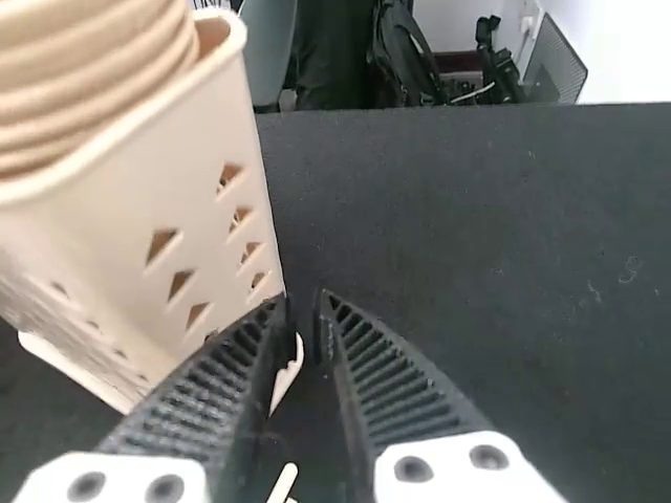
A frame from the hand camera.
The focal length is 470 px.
<question>57cm — is the spot at pixel (446, 220) closer than that to the camera? Reply YES or NO.</question>
<answer>YES</answer>
<question>Work out how far the spot at pixel (507, 298) is from the camera's viewpoint.</question>
<answer>Estimated at 24.6cm.</answer>
<question>What distance is the spot at pixel (157, 299) from the camera at?</question>
<answer>I'd say 13.2cm.</answer>
